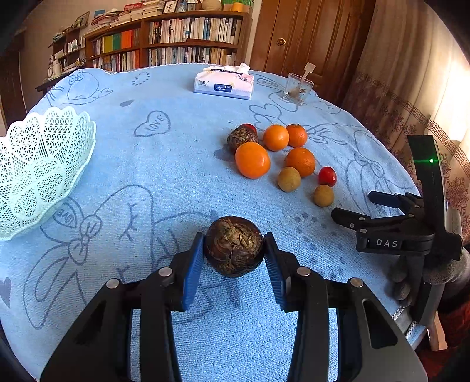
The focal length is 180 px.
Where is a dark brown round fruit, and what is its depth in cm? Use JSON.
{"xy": [233, 245], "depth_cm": 10.5}
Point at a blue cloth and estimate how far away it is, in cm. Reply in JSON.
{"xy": [164, 164], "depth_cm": 19.5}
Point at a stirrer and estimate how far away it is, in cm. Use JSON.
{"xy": [298, 87], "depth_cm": 37.8}
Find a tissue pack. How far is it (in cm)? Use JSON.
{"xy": [225, 84], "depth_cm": 33.0}
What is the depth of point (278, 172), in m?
0.219
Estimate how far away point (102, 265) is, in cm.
10.8
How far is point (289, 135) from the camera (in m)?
0.251
